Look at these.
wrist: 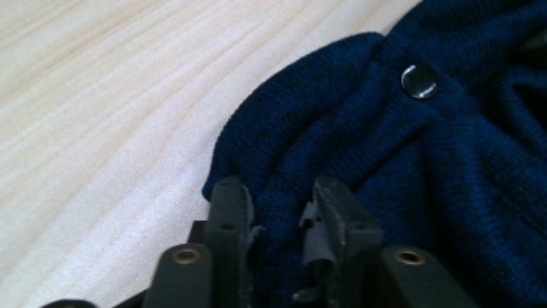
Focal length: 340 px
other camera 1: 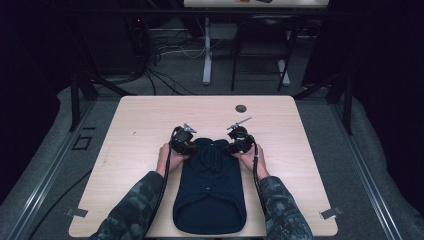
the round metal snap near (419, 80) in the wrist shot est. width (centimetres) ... 1.0
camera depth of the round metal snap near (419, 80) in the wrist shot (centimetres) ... 9.7
